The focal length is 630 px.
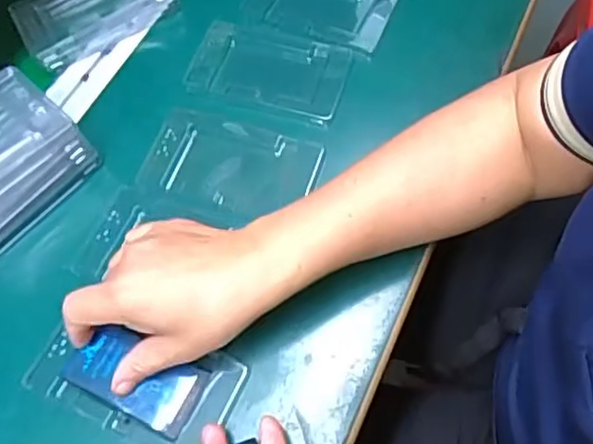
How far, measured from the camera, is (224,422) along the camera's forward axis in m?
0.414

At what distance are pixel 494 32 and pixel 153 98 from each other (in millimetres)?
304

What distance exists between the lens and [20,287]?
457mm

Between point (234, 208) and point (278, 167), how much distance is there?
4.7cm

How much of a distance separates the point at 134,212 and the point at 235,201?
7.3cm

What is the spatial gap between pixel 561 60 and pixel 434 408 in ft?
1.083

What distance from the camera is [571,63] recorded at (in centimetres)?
34.8

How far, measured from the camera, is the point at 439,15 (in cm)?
53.8

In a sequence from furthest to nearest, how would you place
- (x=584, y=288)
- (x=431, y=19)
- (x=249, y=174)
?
(x=431, y=19)
(x=249, y=174)
(x=584, y=288)

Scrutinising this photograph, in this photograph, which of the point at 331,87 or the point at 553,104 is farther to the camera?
the point at 331,87

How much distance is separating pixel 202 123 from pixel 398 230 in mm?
186

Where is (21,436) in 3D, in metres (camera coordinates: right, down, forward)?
(-0.167, 0.129, 0.423)

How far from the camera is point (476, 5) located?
21.72 inches

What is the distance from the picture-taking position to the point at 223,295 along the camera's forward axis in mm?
372

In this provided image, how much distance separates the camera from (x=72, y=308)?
38.7 cm

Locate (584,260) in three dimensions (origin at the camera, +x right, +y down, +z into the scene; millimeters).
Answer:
(141, 18, 299)

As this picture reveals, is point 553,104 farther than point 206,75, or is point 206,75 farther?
point 206,75

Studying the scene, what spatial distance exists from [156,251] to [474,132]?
8.16 inches

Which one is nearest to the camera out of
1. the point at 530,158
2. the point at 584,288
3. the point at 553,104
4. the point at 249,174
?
the point at 584,288

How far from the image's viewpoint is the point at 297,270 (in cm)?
37.9

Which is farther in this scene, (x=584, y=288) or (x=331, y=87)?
(x=331, y=87)

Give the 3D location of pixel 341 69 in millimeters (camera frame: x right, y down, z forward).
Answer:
(39, -128, 509)

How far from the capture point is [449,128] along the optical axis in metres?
0.393
